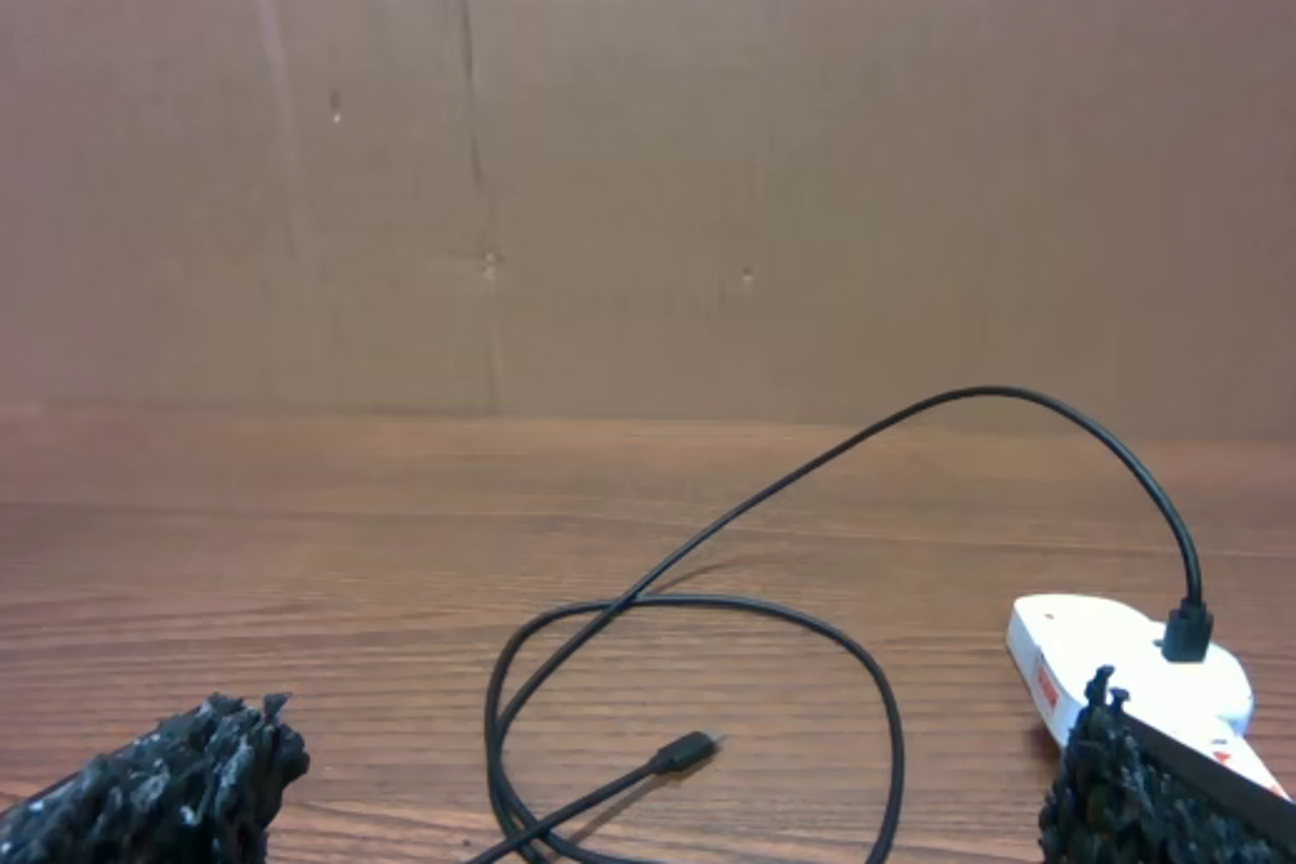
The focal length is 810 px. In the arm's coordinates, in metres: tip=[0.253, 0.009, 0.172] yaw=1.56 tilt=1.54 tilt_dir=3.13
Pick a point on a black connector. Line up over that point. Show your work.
Black connector: pixel (1189, 628)
Spot straight below the gripper: below the picture
Error right in the picture ≈ 0.184 m
Error up in the picture ≈ 0.162 m
Picture right, in the arm's axes = (cos(yaw), sin(yaw)) = (cos(1.56), sin(1.56)) = (0.011, 1.000)
Picture up, in the arm's axes = (-sin(yaw), cos(yaw)) = (-1.000, 0.011)
Move = error right × picture right + error up × picture up = 0.184 × (0.011, 1.000) + 0.162 × (-1.000, 0.011) = (-0.160, 0.186) m
Target = tip + move = (0.253, 0.009) + (-0.160, 0.186) = (0.093, 0.195) m
Distance to move = √((-0.160)² + 0.186²) = 0.245 m
Lined up already (within 0.02 m)? 0.245 ≥ 0.02, so no
